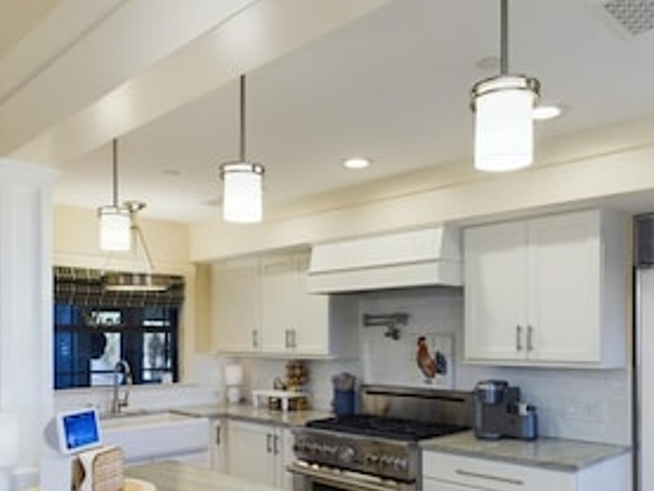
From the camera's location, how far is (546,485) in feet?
9.99

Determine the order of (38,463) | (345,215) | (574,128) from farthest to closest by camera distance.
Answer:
1. (345,215)
2. (574,128)
3. (38,463)

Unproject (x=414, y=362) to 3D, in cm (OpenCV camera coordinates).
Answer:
(59, 80, 437)

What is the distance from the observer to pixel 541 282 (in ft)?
11.3

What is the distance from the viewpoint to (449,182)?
3604 mm

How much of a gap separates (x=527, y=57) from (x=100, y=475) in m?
1.93

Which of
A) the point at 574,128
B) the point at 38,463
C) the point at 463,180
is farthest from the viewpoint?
the point at 463,180

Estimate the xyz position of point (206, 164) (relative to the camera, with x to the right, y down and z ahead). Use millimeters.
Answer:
(-629, -407, 3497)

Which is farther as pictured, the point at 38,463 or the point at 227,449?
the point at 227,449

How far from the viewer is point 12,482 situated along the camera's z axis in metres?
2.17

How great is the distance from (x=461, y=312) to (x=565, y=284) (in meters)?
0.90

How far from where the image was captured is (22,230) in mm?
2482

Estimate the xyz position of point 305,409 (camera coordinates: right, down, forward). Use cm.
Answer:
(-16, 126, 490)

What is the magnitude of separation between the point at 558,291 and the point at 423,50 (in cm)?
172

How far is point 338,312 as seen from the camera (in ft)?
15.3

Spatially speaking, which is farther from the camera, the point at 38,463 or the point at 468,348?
the point at 468,348

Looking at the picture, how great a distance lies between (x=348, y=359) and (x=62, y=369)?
2.06 m

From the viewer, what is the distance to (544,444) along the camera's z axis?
343cm

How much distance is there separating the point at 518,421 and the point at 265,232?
2146 mm

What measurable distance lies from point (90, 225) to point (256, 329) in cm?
142

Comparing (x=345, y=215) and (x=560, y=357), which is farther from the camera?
(x=345, y=215)

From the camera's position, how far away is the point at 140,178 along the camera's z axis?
3.77 meters

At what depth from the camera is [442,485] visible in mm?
3425
